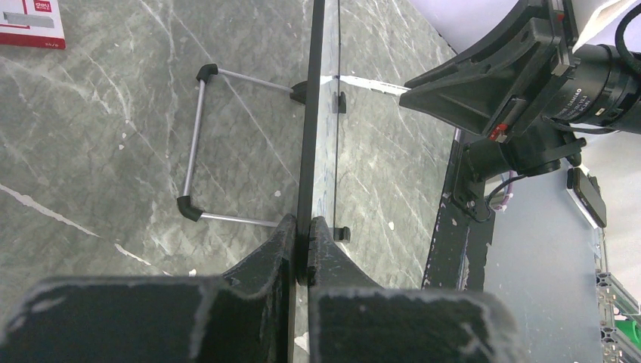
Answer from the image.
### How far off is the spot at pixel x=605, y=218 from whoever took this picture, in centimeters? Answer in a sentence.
In camera coordinates, the spot at pixel x=605, y=218 has a depth of 76.4 centimeters.

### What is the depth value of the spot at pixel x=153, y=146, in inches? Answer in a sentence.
The camera is separated from the spot at pixel x=153, y=146 by 11.1 inches.

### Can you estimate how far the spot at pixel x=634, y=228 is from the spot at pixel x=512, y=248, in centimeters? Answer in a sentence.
A string stretched from the spot at pixel x=512, y=248 to the spot at pixel x=634, y=228 would measure 54.6 centimeters.

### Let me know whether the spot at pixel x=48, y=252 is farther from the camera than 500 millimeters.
No.

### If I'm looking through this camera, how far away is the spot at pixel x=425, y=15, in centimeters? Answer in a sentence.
The distance between the lens and the spot at pixel x=425, y=15 is 64.0 centimeters.

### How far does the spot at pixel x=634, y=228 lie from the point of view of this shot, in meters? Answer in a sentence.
The spot at pixel x=634, y=228 has a depth from the camera of 0.825 meters.

